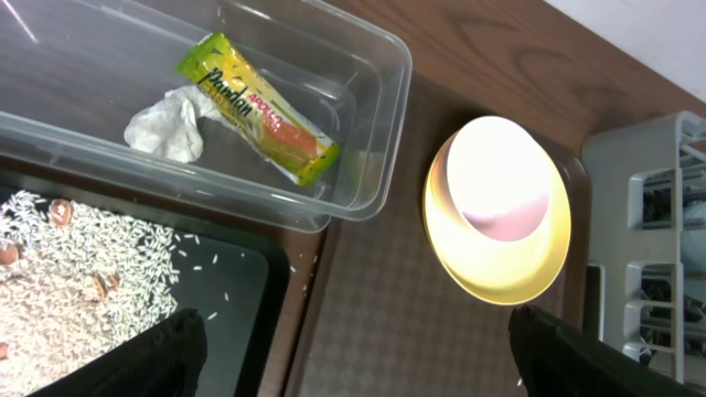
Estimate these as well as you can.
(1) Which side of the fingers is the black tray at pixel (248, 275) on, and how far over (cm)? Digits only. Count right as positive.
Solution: -8.6
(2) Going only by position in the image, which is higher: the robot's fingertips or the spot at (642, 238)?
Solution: the spot at (642, 238)
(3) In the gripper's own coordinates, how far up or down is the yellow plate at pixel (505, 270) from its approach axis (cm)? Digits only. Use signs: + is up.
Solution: -15.9
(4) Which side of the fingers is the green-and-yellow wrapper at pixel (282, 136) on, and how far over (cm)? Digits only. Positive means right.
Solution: -6.0
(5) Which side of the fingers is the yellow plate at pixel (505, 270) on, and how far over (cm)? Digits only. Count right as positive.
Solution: 15.6
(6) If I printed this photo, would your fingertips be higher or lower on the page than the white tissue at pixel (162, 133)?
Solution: lower
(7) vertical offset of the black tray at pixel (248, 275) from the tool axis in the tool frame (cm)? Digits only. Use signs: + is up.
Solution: -10.9
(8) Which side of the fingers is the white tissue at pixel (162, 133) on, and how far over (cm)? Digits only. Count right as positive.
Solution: -13.4
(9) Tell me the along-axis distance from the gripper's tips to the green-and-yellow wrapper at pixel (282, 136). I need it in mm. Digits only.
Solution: 218
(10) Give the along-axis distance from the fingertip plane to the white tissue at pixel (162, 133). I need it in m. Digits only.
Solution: 0.170
